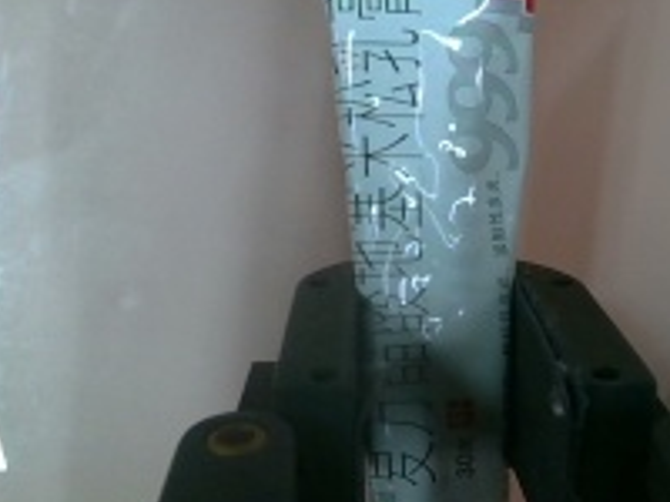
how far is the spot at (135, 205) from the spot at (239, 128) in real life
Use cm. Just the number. 2.8
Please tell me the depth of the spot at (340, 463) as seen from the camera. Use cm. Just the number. 7.6
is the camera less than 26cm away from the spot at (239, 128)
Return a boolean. True
